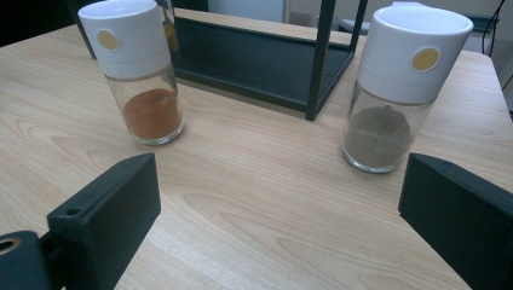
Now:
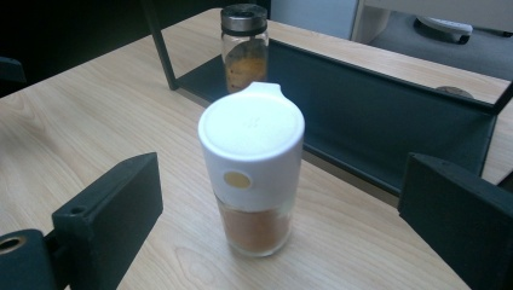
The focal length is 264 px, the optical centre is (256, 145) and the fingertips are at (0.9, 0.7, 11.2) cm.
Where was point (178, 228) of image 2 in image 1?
[91, 140]
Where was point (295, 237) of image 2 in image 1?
[189, 133]
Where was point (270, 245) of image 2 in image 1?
[164, 130]
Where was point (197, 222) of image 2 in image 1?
[109, 135]
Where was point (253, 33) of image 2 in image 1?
out of view
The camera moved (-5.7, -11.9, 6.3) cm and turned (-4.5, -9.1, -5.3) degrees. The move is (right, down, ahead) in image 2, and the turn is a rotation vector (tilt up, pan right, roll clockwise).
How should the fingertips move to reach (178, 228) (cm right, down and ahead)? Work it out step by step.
Same point in image 1: (91, 140)
Lens distortion: small
Without the rotation = (91, 140) rotated by (4.5, 9.1, 5.3) degrees = (146, 108)
Disparity in y = 108 - 228 = -120 px
Pixels from centre = 108 - 145 = -37 px
Depth = (focal length * move down - pixels from centre * move ahead) / disparity = (264 * (-11.9) - (-37) * 6.3) / (-120) = (-3141.6 - (-233.1)) / (-120) = -2908.5 / (-120) = 24.2 cm
Right of the camera = (x - centre x) * depth / focal length = (178 - 256) * 24.2 / 264 = -7.1 cm
Down from the camera = (y - centre y) * depth / focal length = (228 - 145) * 24.2 / 264 = 7.6 cm
Offset = (right, down, depth) - fingertips = (-7.1, 7.6, 24.2) - (0.9, 0.7, 11.2) = (-8.0, 6.9, 13.0) cm
Would the fingertips close on that exact spot? no
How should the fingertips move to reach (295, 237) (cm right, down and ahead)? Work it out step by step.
Same point in image 1: (189, 133)
Lens distortion: small
Without the rotation = (189, 133) rotated by (4.5, 9.1, 5.3) degrees = (234, 109)
Disparity in y = 109 - 237 = -128 px
Pixels from centre = 109 - 145 = -36 px
Depth = (focal length * move down - pixels from centre * move ahead) / disparity = (264 * (-11.9) - (-36) * 6.3) / (-128) = (-3141.6 - (-226.8)) / (-128) = -2914.8 / (-128) = 22.8 cm
Right of the camera = (x - centre x) * depth / focal length = (295 - 256) * 22.8 / 264 = 3.4 cm
Down from the camera = (y - centre y) * depth / focal length = (237 - 145) * 22.8 / 264 = 7.9 cm
Offset = (right, down, depth) - fingertips = (3.4, 7.9, 22.8) - (0.9, 0.7, 11.2) = (2.5, 7.2, 11.6) cm
Would the fingertips close on that exact spot? no
